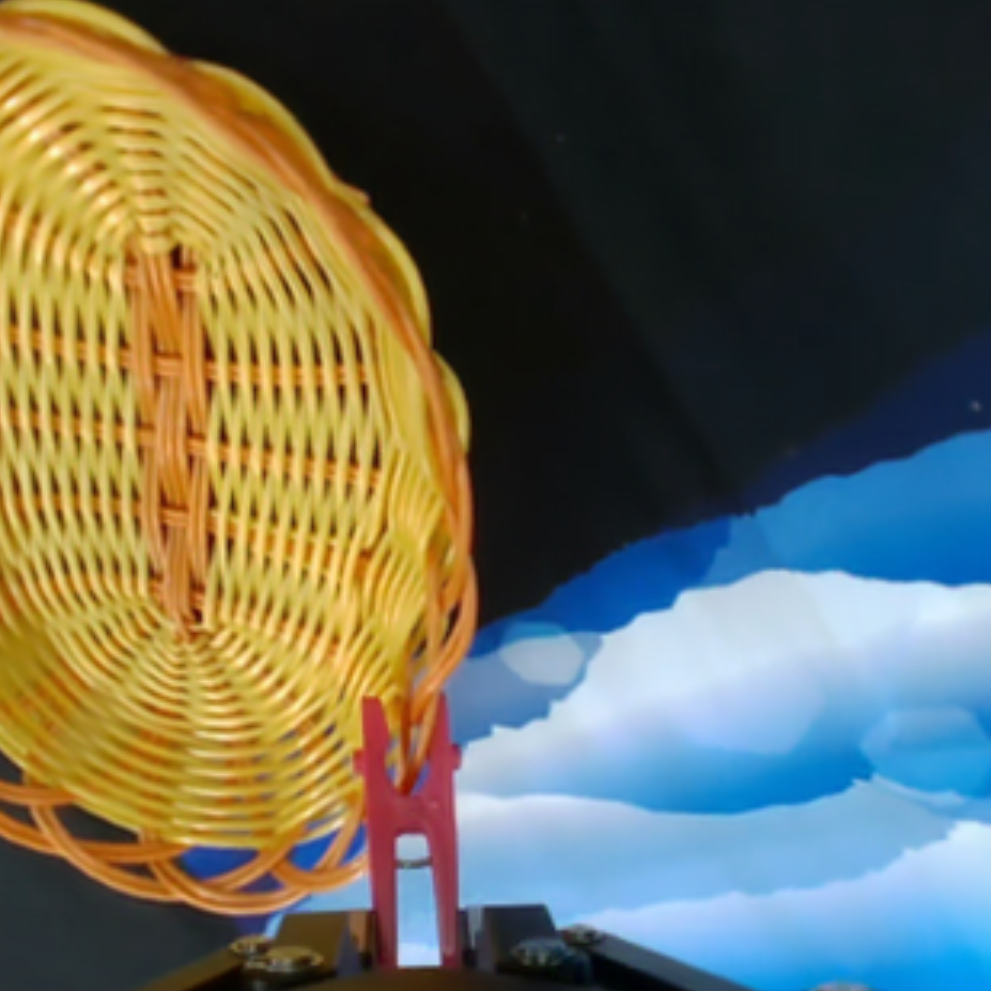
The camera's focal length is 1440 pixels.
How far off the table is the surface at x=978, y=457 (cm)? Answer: 0.0
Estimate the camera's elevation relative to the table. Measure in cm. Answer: 22.4
